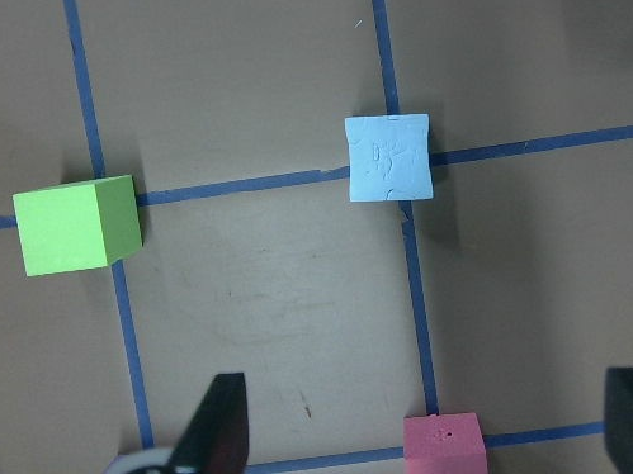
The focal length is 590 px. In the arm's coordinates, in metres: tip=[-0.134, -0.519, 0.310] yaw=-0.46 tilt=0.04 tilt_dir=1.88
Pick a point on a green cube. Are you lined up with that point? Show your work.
Green cube: pixel (78, 226)
Spot straight below the gripper: (402, 212)
Offset right in the image ≈ -0.237 m
Offset up in the image ≈ 0.000 m
Image right, in the arm's axes = (cos(yaw), sin(yaw)) = (cos(-0.46), sin(-0.46)) = (0.896, -0.444)
Image up, in the arm's axes = (-sin(yaw), cos(yaw)) = (0.444, 0.896)
Move = offset right × image right + offset up × image up = -0.237 × (0.896, -0.444) + 0.000 × (0.444, 0.896) = (-0.212, 0.105) m
Goal = tip + move = (-0.134, -0.519) + (-0.212, 0.105) = (-0.346, -0.414) m
Distance to move = √((-0.212)² + 0.105²) = 0.237 m
Lined up (within 0.02 m)? 0.237 ≥ 0.02, so no
